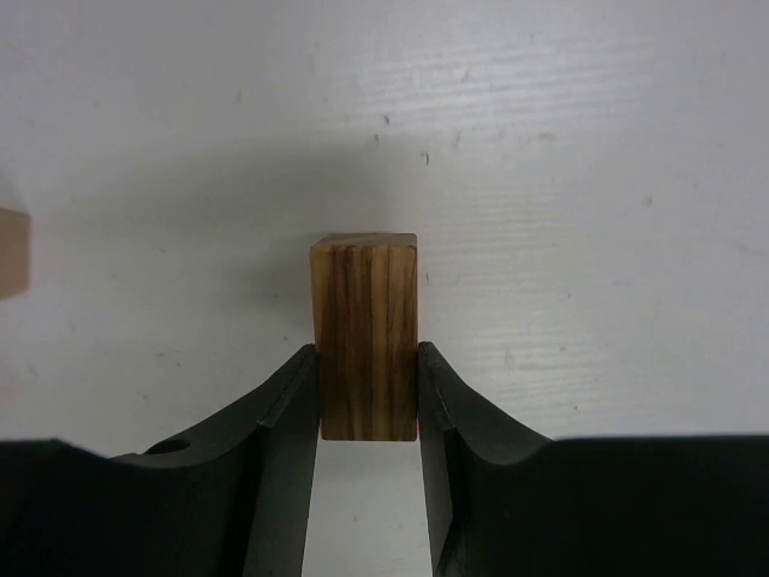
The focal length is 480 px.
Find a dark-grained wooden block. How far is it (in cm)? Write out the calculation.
Position in the image: (364, 273)
Edges: (316, 337), (416, 337)
Size in the image = 416 - 316 = 100 px
True size ~ 2.8 cm
Distance from the camera = focal length * true size / size in the image = 480 * 2.8 / 100 = 13.4 cm
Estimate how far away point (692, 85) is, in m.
0.165
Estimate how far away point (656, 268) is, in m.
0.184
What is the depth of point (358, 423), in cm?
14.0
